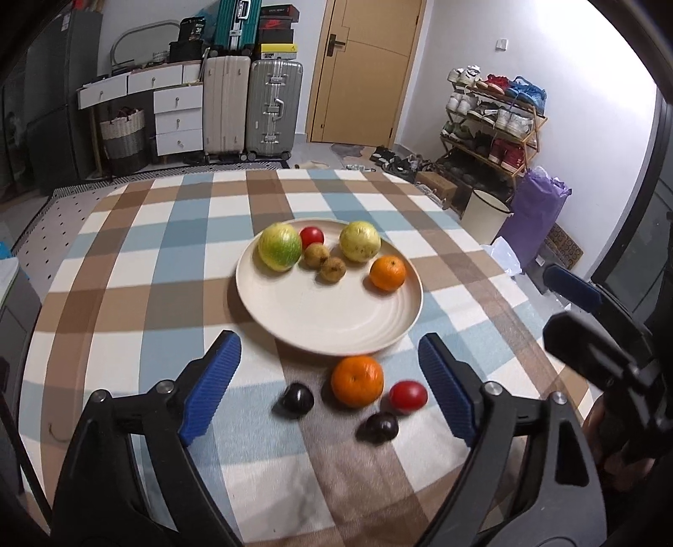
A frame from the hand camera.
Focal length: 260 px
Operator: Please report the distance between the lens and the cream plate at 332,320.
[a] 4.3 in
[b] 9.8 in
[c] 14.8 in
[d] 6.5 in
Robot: [b] 9.8 in
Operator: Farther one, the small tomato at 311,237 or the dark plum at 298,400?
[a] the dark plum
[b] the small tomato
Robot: [b] the small tomato
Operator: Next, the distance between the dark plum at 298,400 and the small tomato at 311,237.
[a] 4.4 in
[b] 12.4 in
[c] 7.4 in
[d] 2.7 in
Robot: [c] 7.4 in
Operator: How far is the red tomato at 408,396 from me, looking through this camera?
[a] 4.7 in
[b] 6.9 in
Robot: [b] 6.9 in
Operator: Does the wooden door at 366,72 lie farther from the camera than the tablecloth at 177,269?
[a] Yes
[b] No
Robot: [a] Yes
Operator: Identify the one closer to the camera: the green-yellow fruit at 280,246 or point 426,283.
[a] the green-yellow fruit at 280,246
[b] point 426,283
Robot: [a] the green-yellow fruit at 280,246
